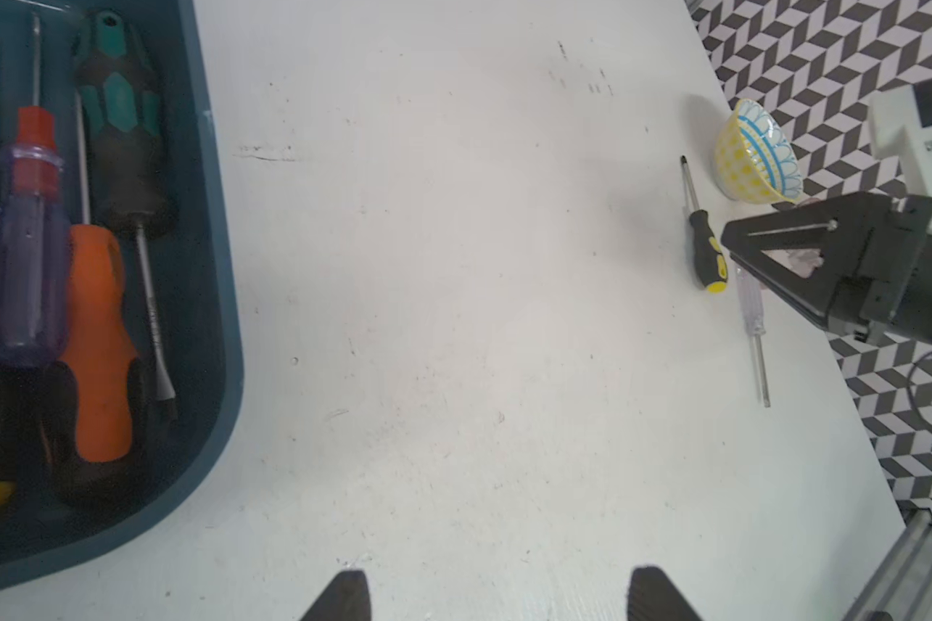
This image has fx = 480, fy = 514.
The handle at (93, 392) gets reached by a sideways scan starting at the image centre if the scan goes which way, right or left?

left

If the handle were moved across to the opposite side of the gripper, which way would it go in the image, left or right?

right

